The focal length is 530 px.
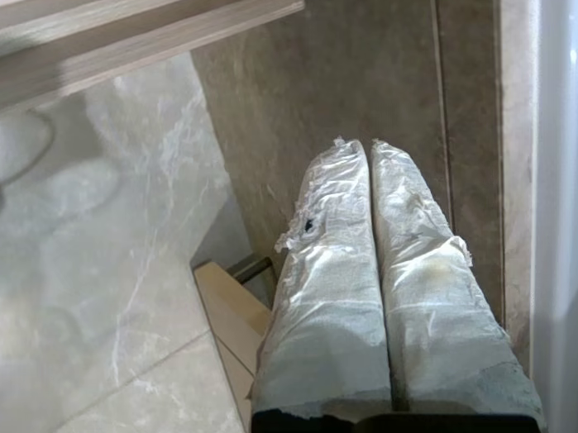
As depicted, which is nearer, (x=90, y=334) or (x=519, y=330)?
(x=519, y=330)

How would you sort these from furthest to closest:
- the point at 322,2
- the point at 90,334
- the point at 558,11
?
the point at 90,334 > the point at 322,2 > the point at 558,11

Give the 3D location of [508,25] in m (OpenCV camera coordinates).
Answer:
(0.149, -0.130, 0.346)

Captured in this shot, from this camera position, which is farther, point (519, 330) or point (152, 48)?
point (519, 330)

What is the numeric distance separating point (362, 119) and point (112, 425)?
2.653ft

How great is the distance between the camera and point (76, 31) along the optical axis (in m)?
0.40

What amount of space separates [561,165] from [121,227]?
0.71 meters

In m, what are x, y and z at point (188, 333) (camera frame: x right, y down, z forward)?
(-0.192, 0.224, 1.055)

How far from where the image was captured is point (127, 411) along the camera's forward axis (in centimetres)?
104.6

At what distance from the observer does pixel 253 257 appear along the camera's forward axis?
108.9cm

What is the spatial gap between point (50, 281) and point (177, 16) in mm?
620

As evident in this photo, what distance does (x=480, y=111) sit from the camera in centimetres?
39.8

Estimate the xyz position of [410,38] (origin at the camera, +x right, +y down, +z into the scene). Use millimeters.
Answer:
(99, -146, 423)

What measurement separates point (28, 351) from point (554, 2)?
2.876 feet

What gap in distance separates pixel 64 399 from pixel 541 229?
32.48 inches

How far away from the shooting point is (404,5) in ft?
1.34

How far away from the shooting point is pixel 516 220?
43.8 cm

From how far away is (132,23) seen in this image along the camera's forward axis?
39.1 centimetres

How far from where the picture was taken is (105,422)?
3.374 feet

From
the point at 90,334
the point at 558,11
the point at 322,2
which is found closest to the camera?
the point at 558,11

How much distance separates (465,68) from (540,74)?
5.4 cm

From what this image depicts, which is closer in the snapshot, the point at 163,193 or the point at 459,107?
the point at 459,107

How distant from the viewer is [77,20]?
1.319ft
